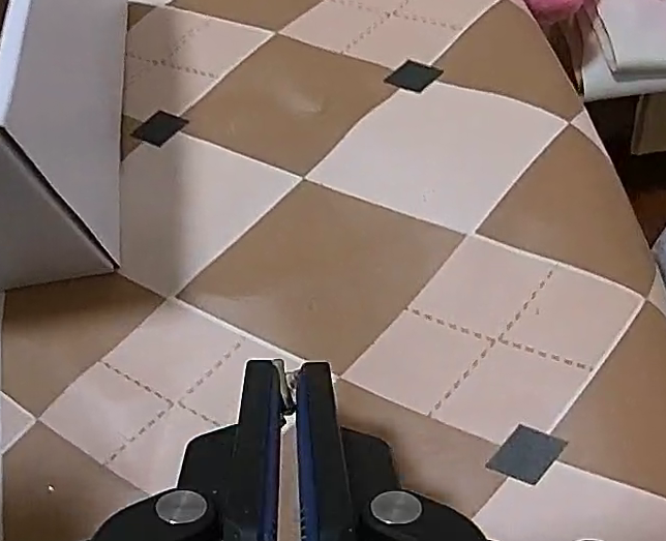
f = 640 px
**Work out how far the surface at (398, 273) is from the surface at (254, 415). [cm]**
7.6 cm

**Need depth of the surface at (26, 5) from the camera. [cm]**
12.6 cm

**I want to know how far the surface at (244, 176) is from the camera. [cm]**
18.4 cm

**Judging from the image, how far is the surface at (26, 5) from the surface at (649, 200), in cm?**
65.5 cm

